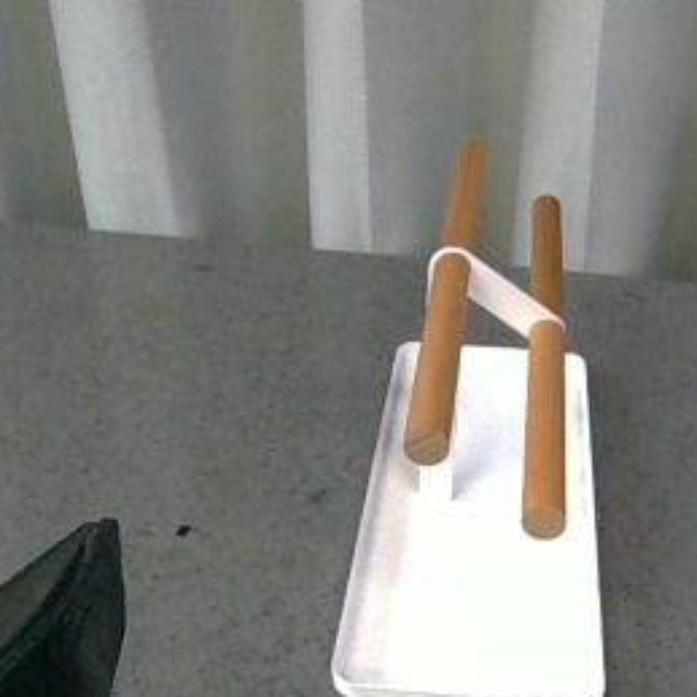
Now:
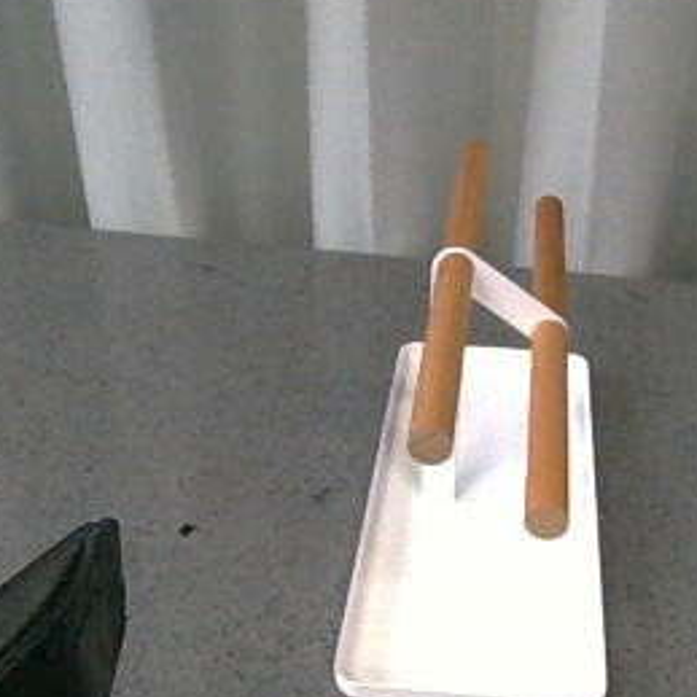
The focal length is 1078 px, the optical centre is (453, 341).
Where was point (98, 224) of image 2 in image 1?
[94, 225]
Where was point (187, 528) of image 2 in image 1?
[184, 529]
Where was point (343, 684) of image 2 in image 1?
[340, 685]
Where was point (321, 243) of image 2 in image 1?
[319, 243]
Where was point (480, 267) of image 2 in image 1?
[477, 267]
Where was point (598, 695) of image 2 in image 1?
[596, 696]
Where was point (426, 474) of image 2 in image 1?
[423, 475]
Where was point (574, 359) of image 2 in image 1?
[571, 359]
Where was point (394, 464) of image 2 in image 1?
[391, 465]
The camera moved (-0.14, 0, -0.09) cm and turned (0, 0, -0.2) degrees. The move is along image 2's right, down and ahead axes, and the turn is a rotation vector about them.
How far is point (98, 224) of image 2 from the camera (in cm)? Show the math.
Match in image 1: (94, 225)
Lens distortion: small
With the camera's turn undone = (94, 225) rotated by (0, 0, 0.2) degrees = (94, 224)
Parallax in x = 94 - 98 = -4 px, too small to triangulate
Depth ≈ 75.1 cm
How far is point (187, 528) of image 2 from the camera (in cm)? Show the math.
Match in image 1: (184, 529)
Lens distortion: small
With the camera's turn undone = (184, 529) rotated by (0, 0, 0.2) degrees = (183, 528)
Parallax in x = 183 - 187 = -4 px, too small to triangulate
Depth ≈ 49.7 cm
